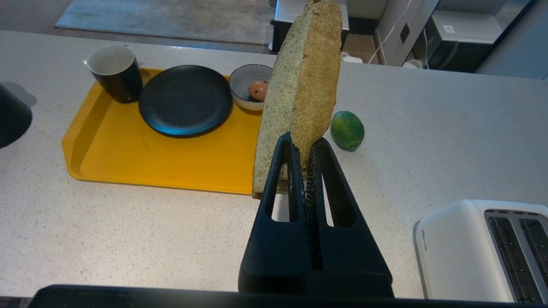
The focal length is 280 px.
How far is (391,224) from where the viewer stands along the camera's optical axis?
518mm

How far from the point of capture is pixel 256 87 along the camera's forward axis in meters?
0.607

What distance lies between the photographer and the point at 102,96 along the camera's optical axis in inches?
23.33

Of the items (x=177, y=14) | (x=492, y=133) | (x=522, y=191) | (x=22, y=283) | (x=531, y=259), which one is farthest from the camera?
(x=177, y=14)

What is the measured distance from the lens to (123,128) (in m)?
0.577

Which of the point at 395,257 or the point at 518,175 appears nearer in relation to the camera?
the point at 395,257

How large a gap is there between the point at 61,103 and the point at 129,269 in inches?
16.43

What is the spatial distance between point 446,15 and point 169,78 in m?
2.207

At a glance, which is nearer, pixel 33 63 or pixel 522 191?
pixel 522 191

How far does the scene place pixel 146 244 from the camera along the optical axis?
18.31 inches

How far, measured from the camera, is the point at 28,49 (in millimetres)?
676

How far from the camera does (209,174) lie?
21.25 inches

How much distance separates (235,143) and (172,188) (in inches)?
6.05

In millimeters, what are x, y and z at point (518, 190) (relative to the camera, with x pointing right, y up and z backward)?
(520, -76, -574)

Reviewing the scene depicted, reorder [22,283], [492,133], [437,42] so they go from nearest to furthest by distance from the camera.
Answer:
[22,283] < [492,133] < [437,42]

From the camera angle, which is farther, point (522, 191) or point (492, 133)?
point (492, 133)

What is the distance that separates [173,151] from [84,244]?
0.221 m

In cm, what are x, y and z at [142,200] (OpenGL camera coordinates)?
(-24.5, -8.5, -50.3)

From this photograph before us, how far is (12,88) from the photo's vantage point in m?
0.612

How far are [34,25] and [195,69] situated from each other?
2.222 metres

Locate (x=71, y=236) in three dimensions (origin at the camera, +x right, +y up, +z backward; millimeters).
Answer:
(-348, -139, -462)

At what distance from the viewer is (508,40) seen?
0.955 meters

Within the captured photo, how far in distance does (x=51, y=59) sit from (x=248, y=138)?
541 millimetres
